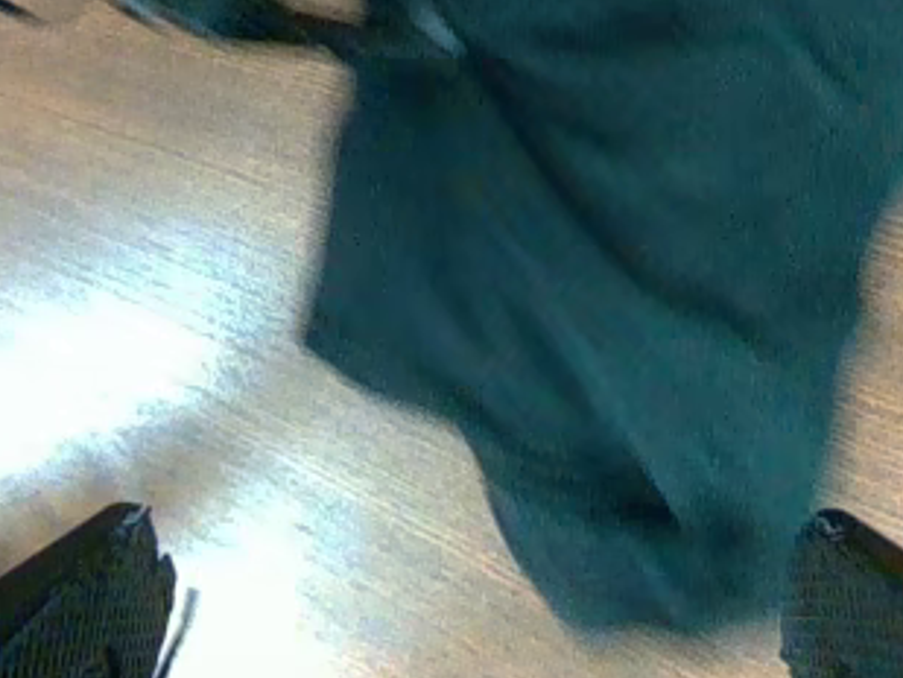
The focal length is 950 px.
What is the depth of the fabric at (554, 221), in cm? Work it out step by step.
Actual size ~ 18.8 cm
Endpoints: (338, 175), (858, 286)
Size in the image = sqrt((858 - 338)**2 + (286 - 175)**2) = 532 px
Distance = focal length * actual size / size in the image = 950 * 18.8 / 532 = 33.6 cm
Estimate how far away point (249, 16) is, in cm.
25.2
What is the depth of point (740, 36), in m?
0.29
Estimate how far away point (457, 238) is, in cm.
33.6
